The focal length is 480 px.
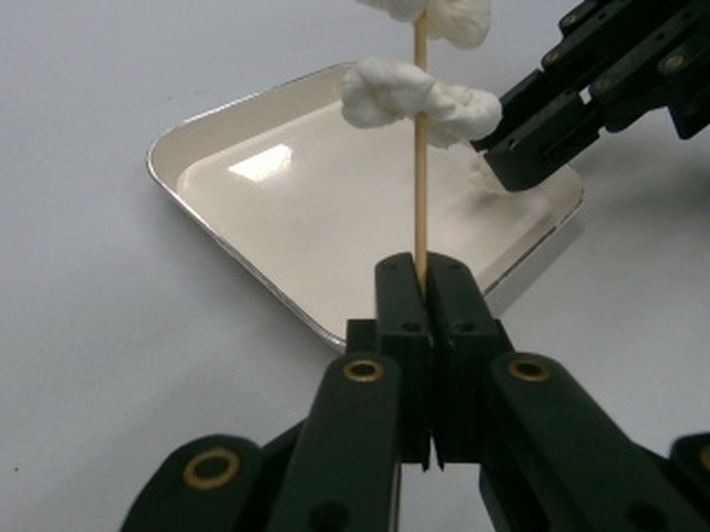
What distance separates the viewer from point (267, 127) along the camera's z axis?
9.61 inches

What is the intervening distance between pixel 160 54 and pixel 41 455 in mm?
244

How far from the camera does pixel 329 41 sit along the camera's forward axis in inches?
12.99

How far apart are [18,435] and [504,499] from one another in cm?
13.7

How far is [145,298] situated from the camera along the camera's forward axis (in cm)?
17.4

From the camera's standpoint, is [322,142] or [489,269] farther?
[322,142]

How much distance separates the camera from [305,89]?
0.25m

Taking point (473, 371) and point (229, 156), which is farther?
point (229, 156)

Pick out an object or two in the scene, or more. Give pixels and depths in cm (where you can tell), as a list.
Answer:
- white tray (287,211): 20.7 cm
- thin wooden skewer (420,187)

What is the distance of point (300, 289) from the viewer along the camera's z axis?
18.0 centimetres

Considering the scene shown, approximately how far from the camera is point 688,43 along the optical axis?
6.09 inches

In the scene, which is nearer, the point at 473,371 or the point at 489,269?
the point at 473,371

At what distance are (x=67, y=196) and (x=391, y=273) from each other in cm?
16.9

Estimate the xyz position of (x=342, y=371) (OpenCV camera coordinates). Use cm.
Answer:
(-0.2, 1.5, 7.1)

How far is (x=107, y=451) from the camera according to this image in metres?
0.14

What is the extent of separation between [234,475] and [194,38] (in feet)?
1.05

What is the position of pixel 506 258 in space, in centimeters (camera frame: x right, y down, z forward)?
(6.3, -0.3, 19.8)

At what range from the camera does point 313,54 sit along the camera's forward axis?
314 millimetres
